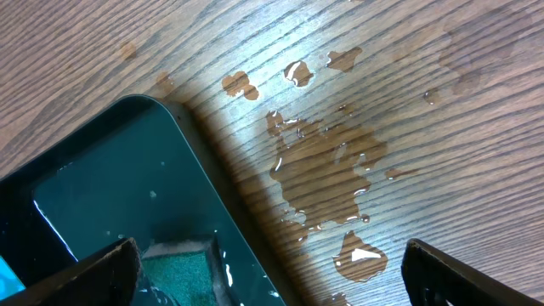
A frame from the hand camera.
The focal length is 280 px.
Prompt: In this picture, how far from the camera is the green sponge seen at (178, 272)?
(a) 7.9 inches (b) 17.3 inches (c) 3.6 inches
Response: (a)

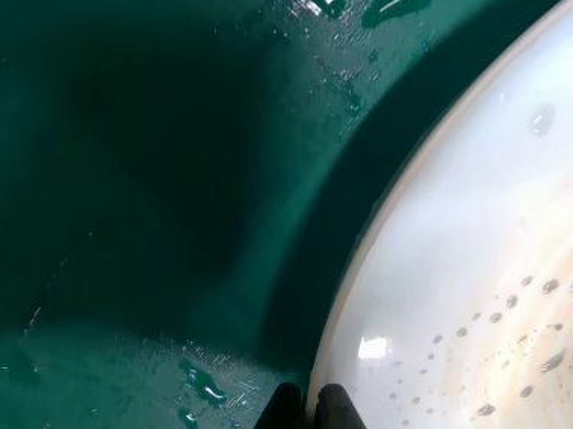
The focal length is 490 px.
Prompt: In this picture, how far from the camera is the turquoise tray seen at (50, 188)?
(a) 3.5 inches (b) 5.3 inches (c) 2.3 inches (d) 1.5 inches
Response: (a)

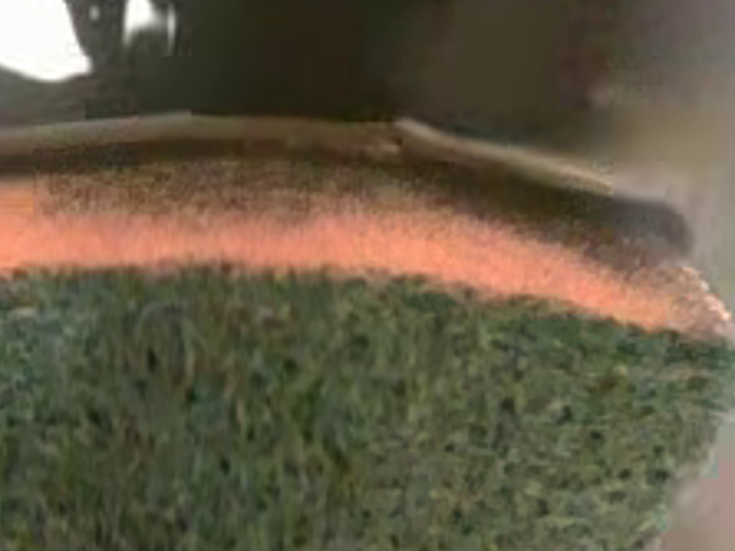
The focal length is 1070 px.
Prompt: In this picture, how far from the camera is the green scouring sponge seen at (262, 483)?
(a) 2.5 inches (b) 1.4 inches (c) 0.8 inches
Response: (a)

